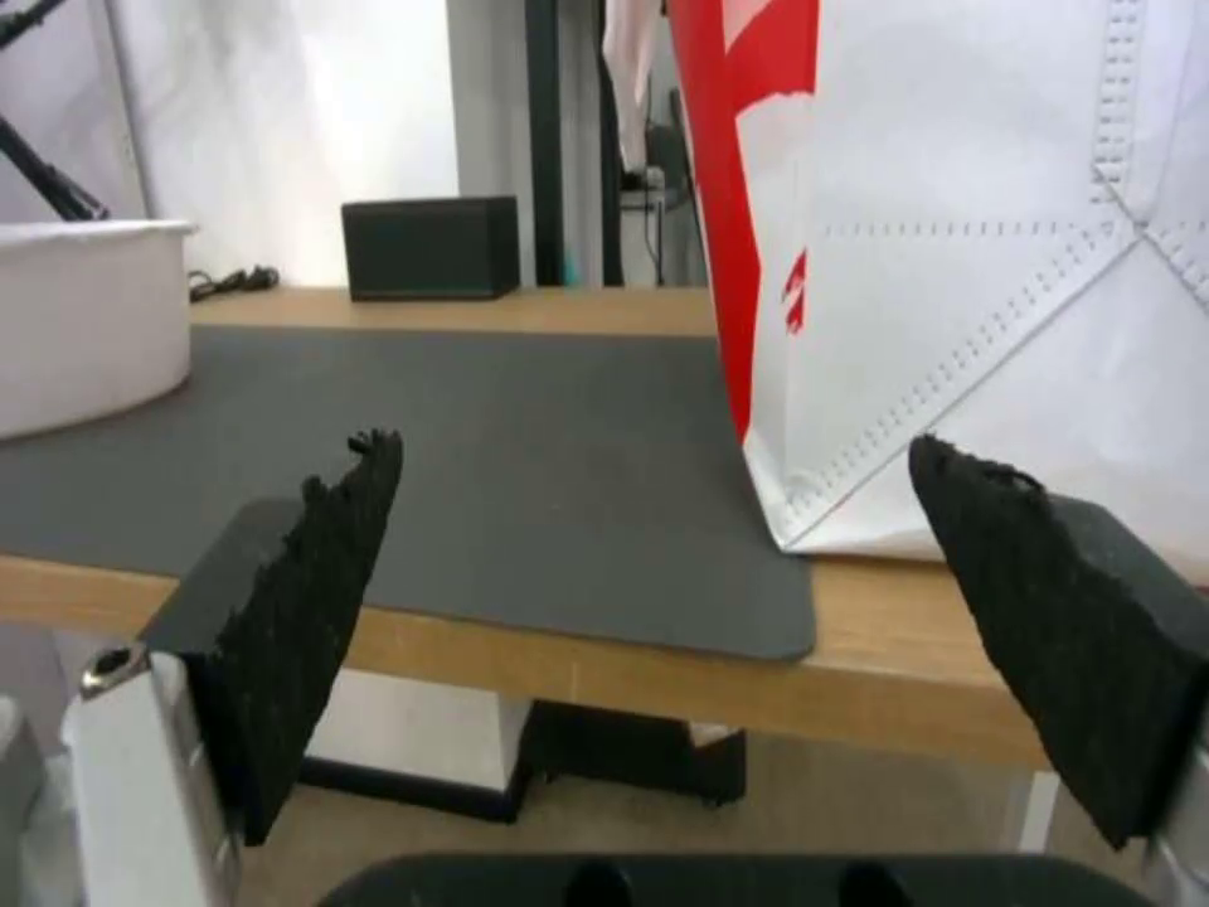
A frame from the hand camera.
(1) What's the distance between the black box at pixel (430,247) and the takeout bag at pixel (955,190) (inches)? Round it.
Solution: 27 in
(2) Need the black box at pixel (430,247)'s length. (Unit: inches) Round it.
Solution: 9 in
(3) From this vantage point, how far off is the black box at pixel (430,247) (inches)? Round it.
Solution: 31 in
